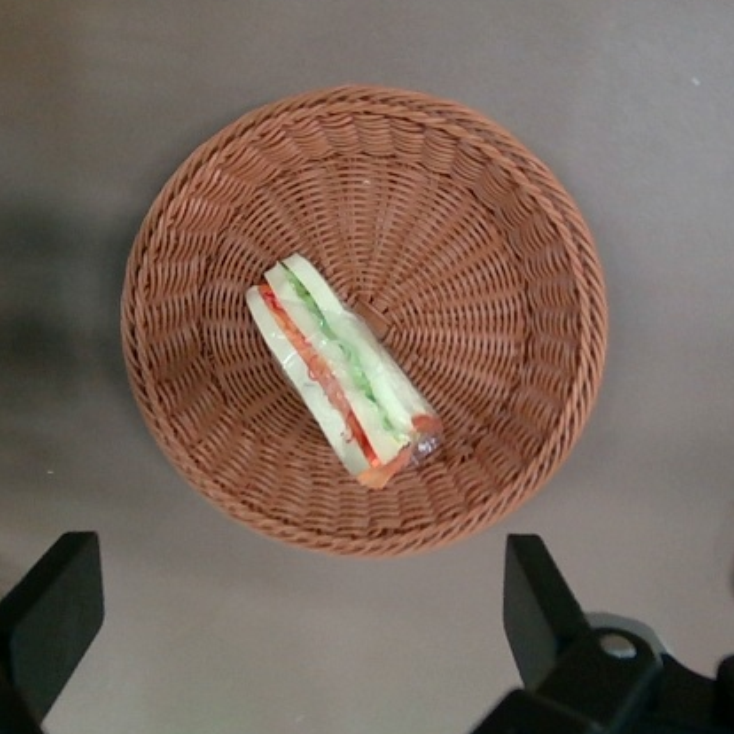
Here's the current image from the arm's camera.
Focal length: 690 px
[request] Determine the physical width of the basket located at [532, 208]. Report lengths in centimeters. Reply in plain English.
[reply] Around 29.0 cm, I'd say.
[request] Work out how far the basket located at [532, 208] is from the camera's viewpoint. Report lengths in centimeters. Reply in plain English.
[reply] The camera is 39.6 cm from the basket located at [532, 208].
